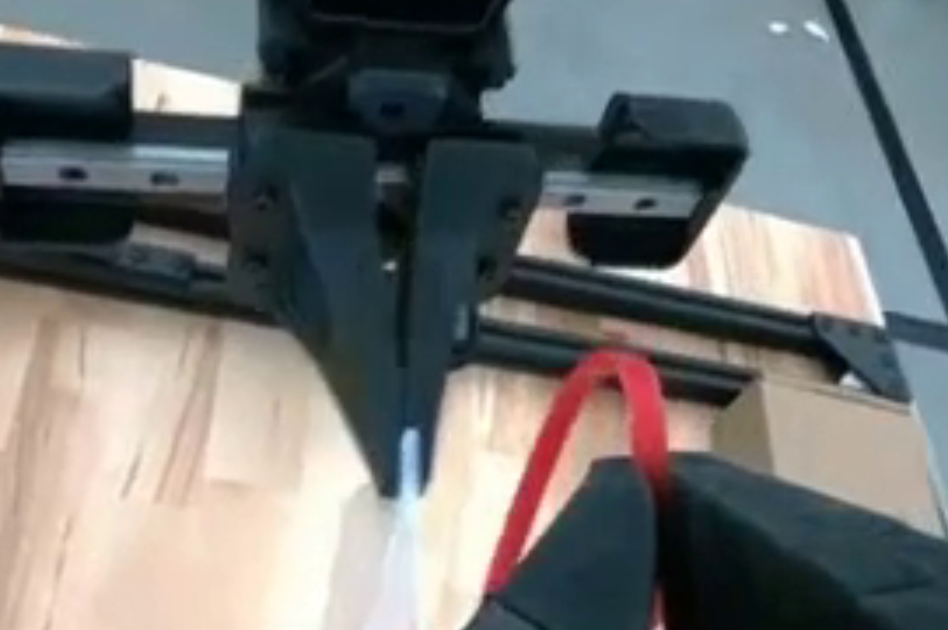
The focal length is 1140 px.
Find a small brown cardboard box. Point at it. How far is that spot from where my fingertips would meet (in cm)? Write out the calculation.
Where the fingertips would meet: at (650, 496), depth ≈ 10.9 cm
Small brown cardboard box: at (820, 435), depth ≈ 63.1 cm
Forward = object depth - fingertip depth = 63.1 - 10.9 = 52.2 cm
Right of the fingertips ≈ 14.5 cm
Down from the fingertips ≈ 5.5 cm
Total distance = sqrt(forward^2 + right^2 + down^2) = sqrt(52.2^2 + 14.5^2 + 5.5^2) = 54.5 cm
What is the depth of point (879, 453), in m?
0.639
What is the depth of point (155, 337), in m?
0.570
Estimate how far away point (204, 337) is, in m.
0.580
